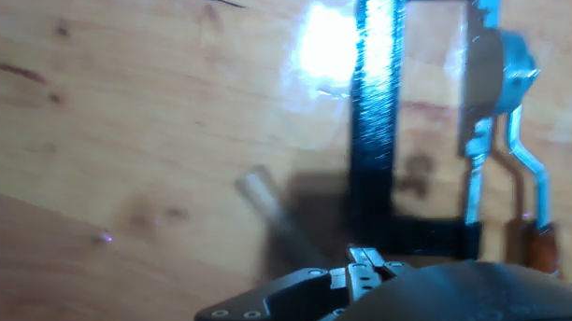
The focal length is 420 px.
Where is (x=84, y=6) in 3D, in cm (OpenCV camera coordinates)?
(-16.0, -12.2, 33.8)

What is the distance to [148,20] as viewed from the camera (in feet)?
1.10

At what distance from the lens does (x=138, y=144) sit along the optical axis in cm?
34.7

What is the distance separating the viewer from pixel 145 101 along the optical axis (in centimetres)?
34.2

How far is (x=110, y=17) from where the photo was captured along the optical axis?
338 millimetres

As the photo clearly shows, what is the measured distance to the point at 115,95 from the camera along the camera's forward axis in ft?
1.13

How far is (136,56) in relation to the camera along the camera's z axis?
33.9 centimetres

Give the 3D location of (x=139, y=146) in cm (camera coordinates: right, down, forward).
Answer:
(-11.9, -1.2, 34.7)

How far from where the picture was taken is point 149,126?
344 millimetres

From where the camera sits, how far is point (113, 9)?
0.34m

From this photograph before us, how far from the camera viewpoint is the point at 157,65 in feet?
1.11

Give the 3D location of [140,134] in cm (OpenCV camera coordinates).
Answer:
(-11.8, -2.1, 34.6)
